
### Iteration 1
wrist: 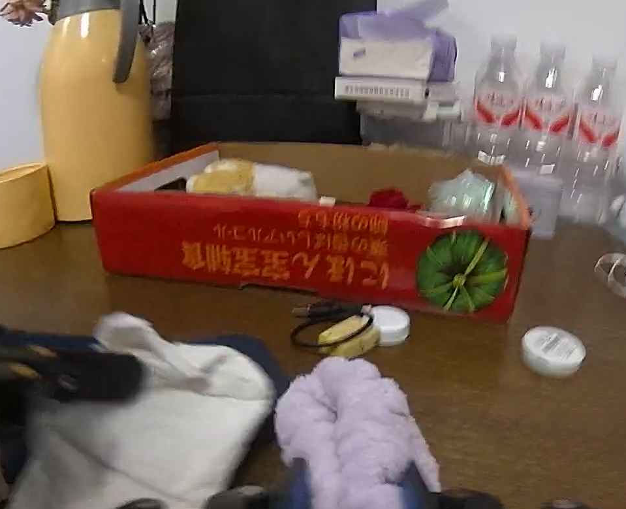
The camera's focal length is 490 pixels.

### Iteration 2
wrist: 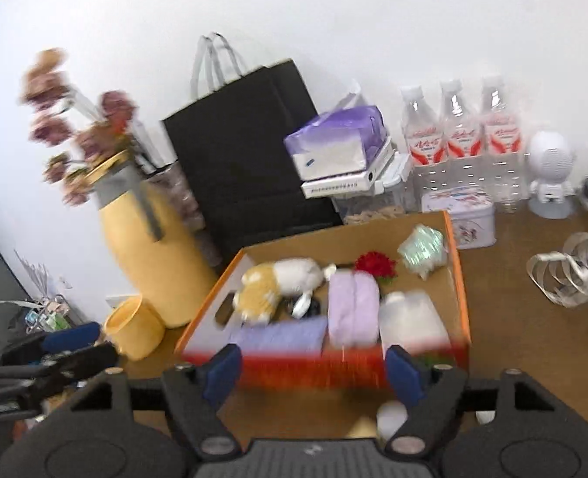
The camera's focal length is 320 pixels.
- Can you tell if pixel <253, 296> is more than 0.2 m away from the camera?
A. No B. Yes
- B.
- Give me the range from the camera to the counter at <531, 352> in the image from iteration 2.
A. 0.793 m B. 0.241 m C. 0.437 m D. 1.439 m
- B.
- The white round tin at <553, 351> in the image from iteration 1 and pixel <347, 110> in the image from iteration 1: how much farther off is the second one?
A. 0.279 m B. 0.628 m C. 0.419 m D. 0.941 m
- A.
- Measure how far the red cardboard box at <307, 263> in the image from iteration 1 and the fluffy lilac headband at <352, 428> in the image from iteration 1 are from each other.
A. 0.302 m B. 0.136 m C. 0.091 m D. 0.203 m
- D.
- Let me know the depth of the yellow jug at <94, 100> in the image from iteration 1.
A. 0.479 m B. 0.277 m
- A.
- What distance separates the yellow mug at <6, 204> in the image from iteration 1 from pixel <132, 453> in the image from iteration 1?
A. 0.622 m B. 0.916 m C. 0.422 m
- C.
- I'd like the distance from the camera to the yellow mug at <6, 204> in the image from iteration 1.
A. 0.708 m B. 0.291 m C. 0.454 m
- C.
